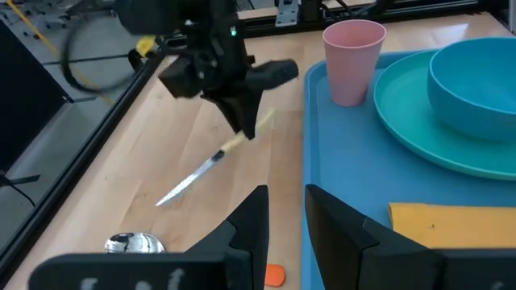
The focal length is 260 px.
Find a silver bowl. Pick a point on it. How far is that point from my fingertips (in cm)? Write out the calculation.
Where the fingertips would meet: at (284, 193), depth ≈ 11.0 cm
Silver bowl: at (131, 242), depth ≈ 30.3 cm
Ahead = object depth - fingertip depth = 30.3 - 11.0 = 19.3 cm
Right of the fingertips ≈ -16.2 cm
Down from the fingertips ≈ 9.2 cm
Straight-line distance = √(ahead² + right² + down²) = √(19.3² + (-16.2)² + 9.2²) = 26.8 cm
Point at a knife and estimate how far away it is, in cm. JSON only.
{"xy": [194, 172], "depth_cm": 39.4}
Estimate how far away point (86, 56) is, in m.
3.098
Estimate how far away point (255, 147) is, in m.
0.411
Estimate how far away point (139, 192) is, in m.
0.387
